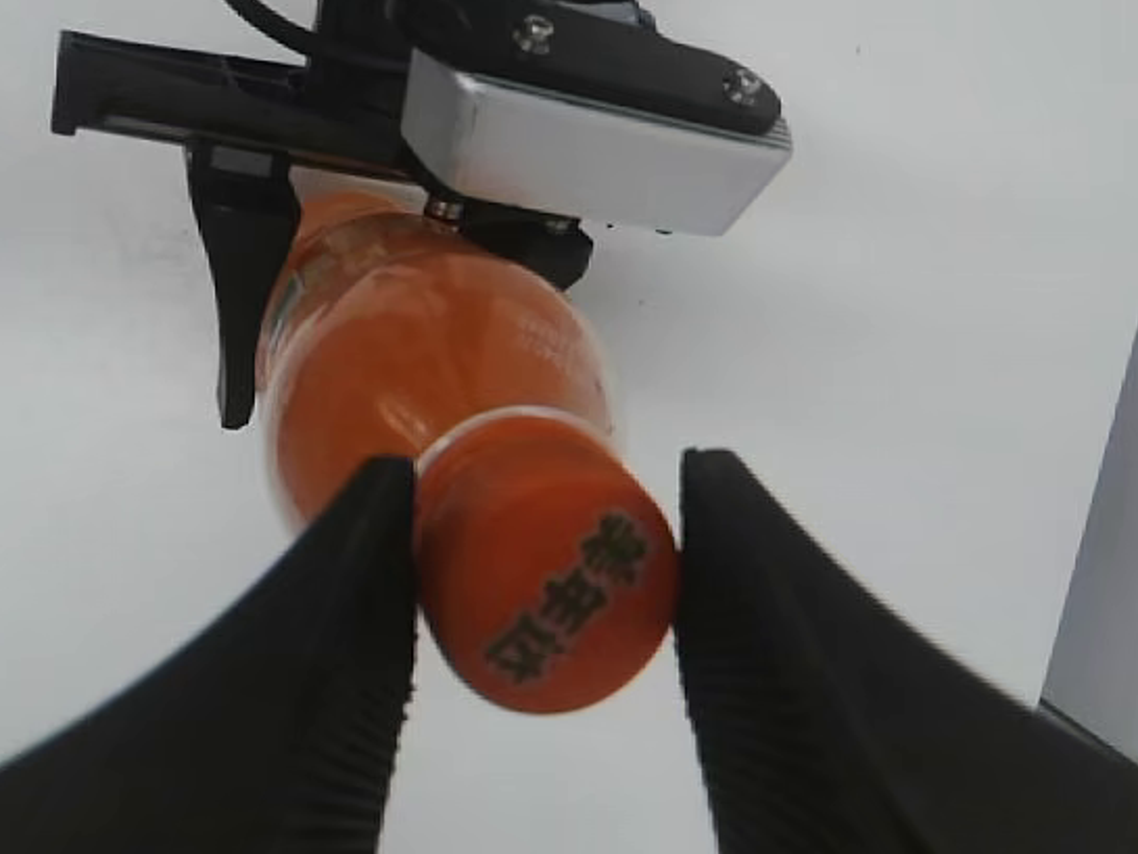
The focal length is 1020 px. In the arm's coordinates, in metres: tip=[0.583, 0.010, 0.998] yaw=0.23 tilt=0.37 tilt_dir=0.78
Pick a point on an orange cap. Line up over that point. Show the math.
Orange cap: at (552, 596)
Where the gripper would land: (552, 535)
Error right in the picture ≈ -0.003 m
Error up in the picture ≈ -0.001 m
Picture right, in the arm's axes = (cos(yaw), sin(yaw)) = (cos(0.23), sin(0.23)) = (0.974, 0.228)
Picture up, in the arm's axes = (-sin(yaw), cos(yaw)) = (-0.228, 0.974)
Move = error right · picture right + error up · picture up = -0.003 · (0.974, 0.228) + (-0.001) · (-0.228, 0.974) = (-0.003, -0.002) m
Target = tip + move = (0.583, 0.010) + (-0.003, -0.002) = (0.580, 0.008) m
Length of the move = √((-0.003)² + (-0.002)²) = 0.004 m
Already lined up (within 0.02 m)? 0.004 < 0.02, so yes
